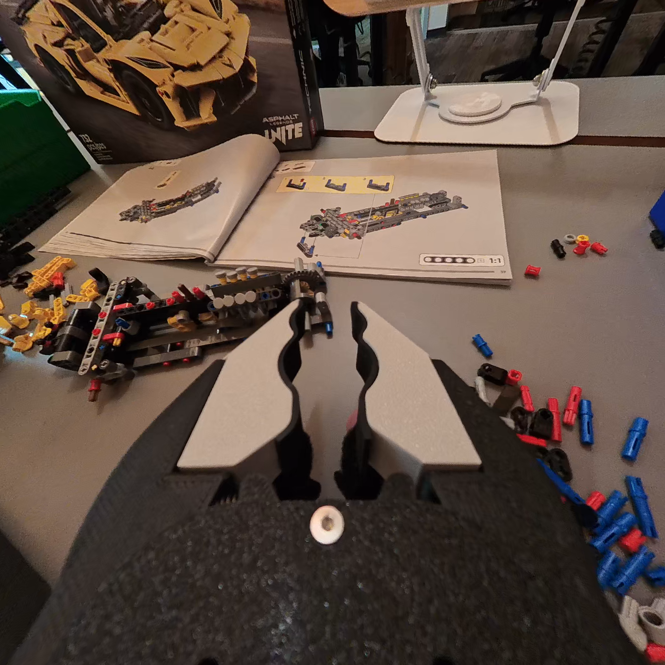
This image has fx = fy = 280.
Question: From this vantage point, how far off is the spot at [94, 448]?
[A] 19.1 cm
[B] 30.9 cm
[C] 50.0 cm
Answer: [A]

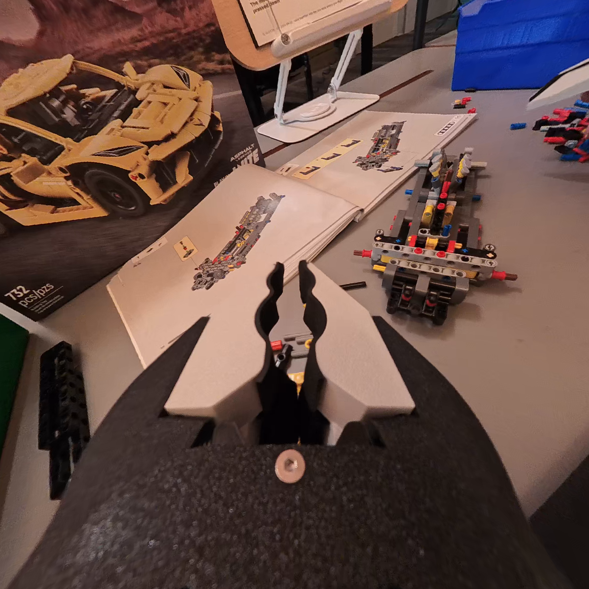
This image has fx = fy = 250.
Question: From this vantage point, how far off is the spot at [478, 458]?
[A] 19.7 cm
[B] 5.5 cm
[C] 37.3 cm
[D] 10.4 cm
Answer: [B]

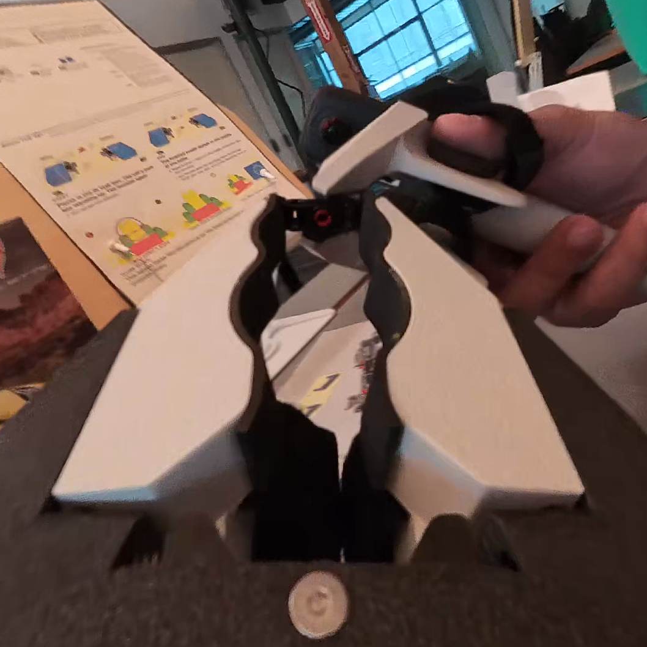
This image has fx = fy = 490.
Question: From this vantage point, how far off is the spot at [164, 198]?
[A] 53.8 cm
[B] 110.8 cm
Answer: [A]

